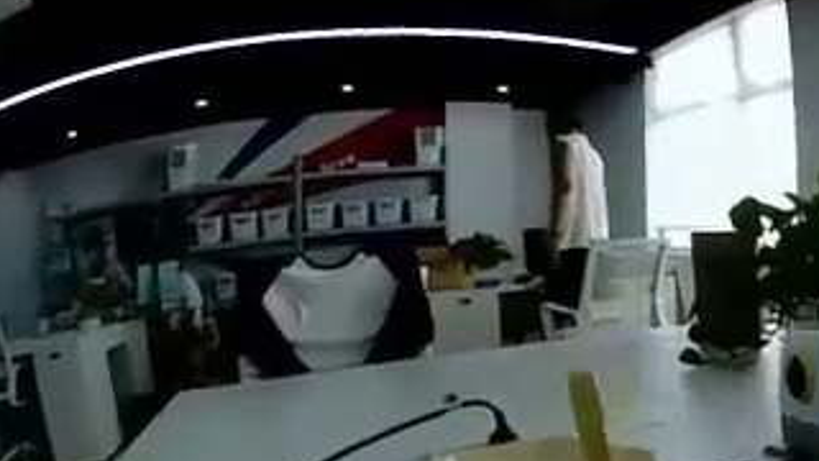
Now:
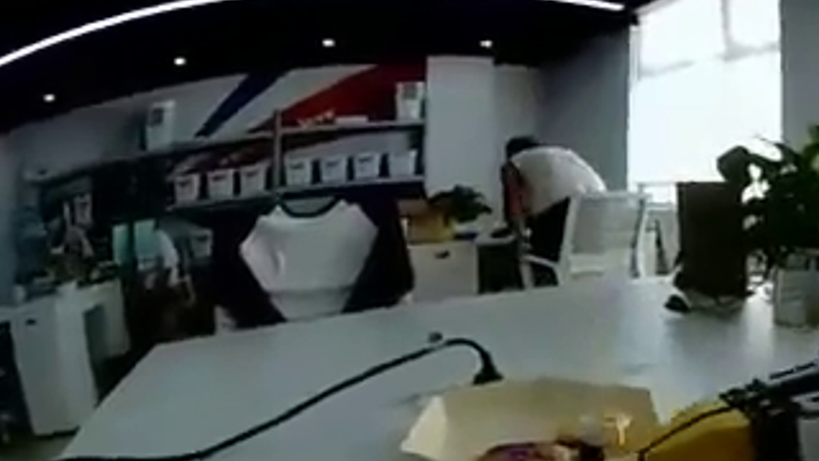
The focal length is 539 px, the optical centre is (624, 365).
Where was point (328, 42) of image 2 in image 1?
[347, 87]
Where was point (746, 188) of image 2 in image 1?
[758, 238]
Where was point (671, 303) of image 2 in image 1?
[686, 356]
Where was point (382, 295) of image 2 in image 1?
[403, 347]
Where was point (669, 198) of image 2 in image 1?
[686, 245]
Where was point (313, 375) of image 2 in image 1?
[334, 430]
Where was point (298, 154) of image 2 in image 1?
[319, 199]
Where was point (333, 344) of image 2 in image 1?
[354, 399]
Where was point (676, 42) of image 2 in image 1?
[690, 83]
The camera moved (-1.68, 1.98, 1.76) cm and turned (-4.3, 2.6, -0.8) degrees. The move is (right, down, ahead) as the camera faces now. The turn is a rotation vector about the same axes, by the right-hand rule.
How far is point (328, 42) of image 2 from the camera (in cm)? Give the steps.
Match in image 1: (347, 87)
Lens distortion: too large to triangulate
Depth ~ 372.9 cm
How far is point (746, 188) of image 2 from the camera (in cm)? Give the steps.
Match in image 1: (758, 238)
Lens distortion: too large to triangulate
Depth ~ 101.3 cm
